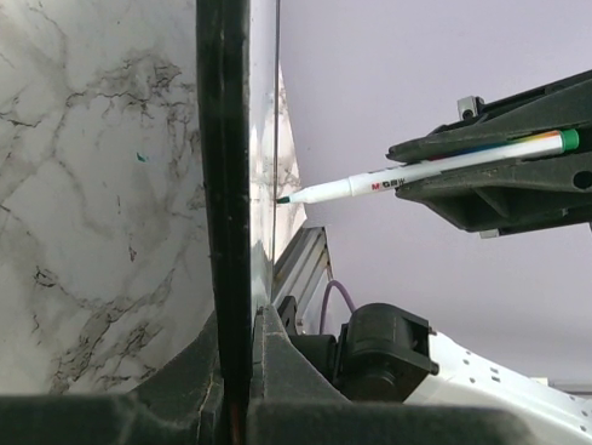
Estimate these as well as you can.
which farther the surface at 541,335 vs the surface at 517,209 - the surface at 541,335
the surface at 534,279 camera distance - 70.8 centimetres
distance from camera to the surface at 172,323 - 30.5 centimetres
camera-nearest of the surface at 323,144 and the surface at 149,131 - the surface at 149,131
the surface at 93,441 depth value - 3.2 centimetres
